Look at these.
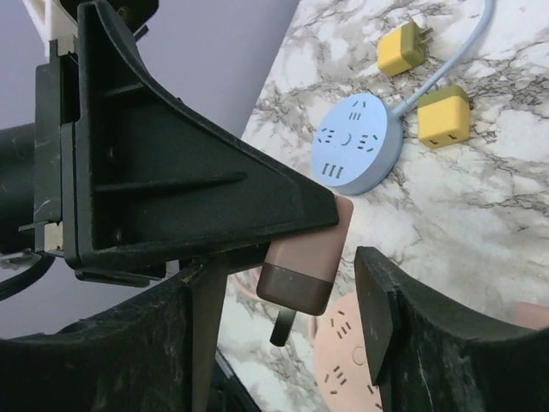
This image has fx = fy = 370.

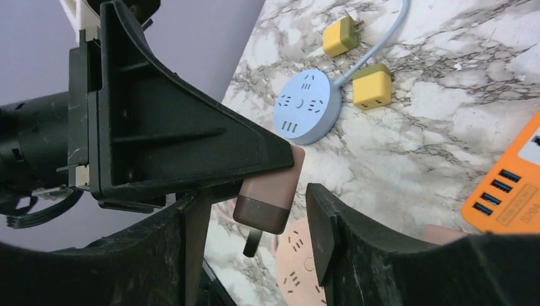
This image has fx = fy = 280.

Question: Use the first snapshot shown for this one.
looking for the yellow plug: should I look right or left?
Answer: right

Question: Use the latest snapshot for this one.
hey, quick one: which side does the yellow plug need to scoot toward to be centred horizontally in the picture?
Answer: left

